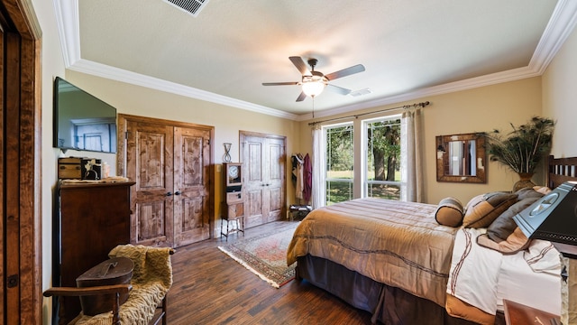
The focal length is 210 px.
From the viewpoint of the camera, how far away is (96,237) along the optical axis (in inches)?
66.6

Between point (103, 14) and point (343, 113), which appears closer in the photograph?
point (103, 14)

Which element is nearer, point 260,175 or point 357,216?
point 357,216

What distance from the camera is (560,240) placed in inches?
25.0

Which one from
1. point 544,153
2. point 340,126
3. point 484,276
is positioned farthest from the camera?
point 340,126

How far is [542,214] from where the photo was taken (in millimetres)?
736

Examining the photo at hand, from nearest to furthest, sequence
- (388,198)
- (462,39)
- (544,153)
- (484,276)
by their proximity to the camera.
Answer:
(484,276)
(462,39)
(544,153)
(388,198)

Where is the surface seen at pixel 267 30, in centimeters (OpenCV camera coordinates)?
(-21, -128, 208)

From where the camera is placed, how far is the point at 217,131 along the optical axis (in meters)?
4.15

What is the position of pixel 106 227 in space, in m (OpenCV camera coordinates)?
(-1.48, 0.52, 1.74)

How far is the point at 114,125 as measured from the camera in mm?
2664

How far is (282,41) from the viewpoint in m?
2.27

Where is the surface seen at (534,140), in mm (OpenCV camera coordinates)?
(3014, -271, 2627)

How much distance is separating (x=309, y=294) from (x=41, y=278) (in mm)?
2102

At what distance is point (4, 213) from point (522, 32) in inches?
158

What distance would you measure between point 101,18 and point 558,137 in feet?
15.5

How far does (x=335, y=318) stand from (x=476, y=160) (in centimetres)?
311

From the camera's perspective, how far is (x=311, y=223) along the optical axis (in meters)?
2.49

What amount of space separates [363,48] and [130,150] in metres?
3.42

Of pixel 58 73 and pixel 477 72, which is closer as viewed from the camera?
pixel 58 73

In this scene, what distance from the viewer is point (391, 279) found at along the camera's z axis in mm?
1771

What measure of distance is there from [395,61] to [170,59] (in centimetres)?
282

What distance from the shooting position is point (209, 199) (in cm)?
404
